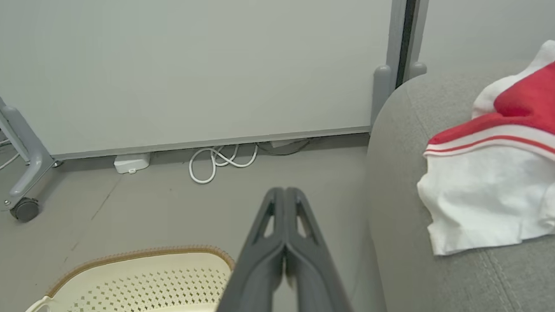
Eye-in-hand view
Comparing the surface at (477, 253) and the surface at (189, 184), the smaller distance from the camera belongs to the surface at (477, 253).
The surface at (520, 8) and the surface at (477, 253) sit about 0.652 m from each other.
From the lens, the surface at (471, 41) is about 0.672 m away.
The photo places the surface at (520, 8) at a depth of 0.623 m.
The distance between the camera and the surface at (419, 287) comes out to 0.268 m.
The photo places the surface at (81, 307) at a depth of 0.478 m.
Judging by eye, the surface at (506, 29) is 0.651 m from the camera.
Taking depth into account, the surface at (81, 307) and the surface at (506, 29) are 0.964 m apart.
